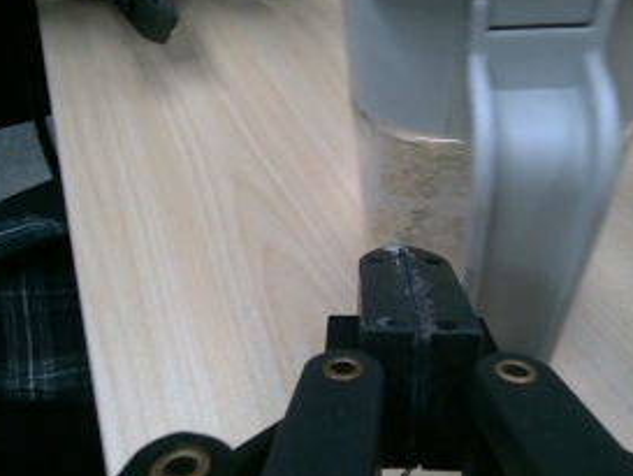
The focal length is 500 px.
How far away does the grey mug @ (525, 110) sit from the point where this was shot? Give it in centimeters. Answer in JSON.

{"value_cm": 8.6}

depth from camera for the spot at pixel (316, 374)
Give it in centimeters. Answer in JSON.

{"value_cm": 7.0}

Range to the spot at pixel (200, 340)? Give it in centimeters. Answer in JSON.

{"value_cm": 16.9}

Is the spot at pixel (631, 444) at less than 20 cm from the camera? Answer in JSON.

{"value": true}

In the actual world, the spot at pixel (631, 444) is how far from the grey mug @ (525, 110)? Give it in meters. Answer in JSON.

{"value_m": 0.101}

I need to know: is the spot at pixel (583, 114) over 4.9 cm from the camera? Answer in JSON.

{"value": true}

